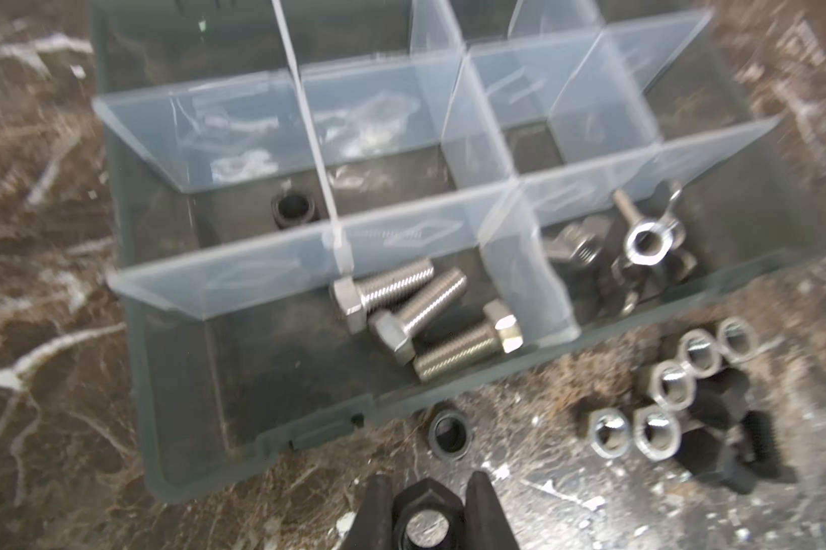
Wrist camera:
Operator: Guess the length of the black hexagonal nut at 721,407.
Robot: 0.032 meters.
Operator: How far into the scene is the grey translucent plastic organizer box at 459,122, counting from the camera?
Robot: 0.168 meters.
